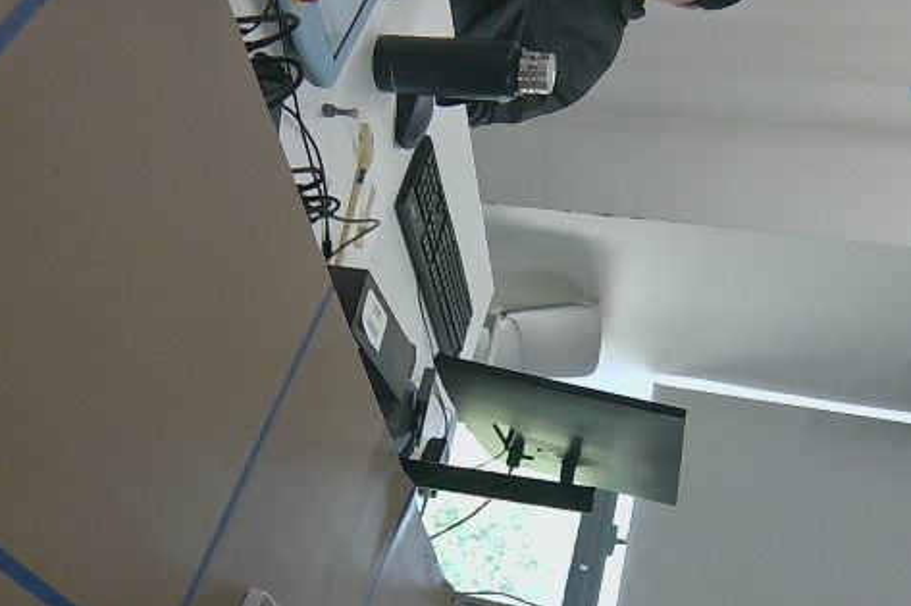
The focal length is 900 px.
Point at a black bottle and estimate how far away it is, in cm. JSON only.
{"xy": [451, 68], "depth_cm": 111.0}
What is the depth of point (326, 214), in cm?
90.1
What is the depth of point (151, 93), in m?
0.570
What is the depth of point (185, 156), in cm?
61.6
